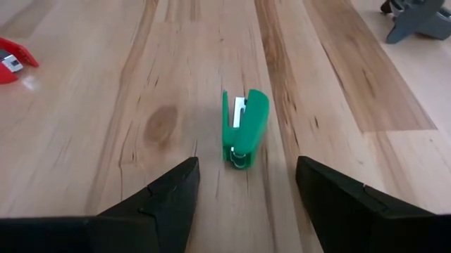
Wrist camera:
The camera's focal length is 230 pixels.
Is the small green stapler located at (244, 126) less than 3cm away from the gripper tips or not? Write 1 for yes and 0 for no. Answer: 1
